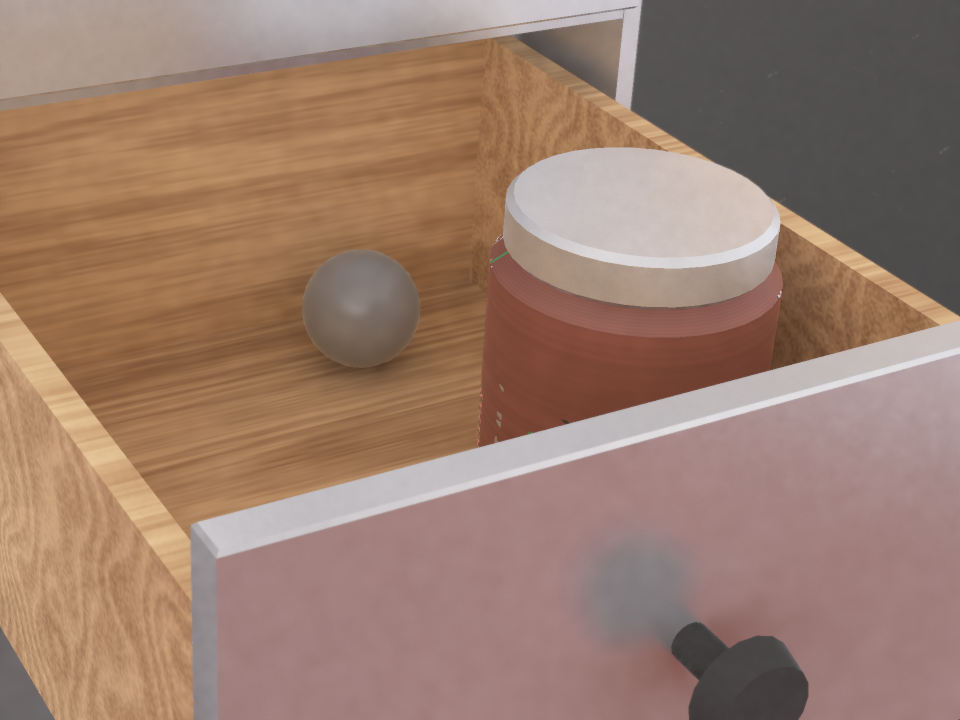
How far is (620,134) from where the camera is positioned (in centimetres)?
60.9

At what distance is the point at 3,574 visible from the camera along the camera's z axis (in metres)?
0.51

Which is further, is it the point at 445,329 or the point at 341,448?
the point at 445,329

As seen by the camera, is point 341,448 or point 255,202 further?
point 255,202

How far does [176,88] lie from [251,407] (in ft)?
0.35

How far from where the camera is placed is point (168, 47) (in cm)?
52.5

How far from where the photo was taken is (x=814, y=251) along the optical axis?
0.54 meters

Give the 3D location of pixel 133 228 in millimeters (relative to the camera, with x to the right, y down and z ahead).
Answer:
(-114, -43, 632)

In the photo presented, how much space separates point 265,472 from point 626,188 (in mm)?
154

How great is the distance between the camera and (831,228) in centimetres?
110.5

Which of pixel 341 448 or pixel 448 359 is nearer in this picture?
pixel 341 448

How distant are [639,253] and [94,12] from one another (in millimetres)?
159

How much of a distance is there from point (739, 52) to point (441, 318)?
72.0 centimetres

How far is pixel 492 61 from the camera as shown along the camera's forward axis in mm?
668

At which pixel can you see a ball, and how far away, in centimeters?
[361,308], 62.9 centimeters

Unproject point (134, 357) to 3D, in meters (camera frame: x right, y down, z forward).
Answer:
(-0.117, -0.001, 0.651)

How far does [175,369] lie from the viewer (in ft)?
2.12

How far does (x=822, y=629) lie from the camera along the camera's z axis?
46.1 cm
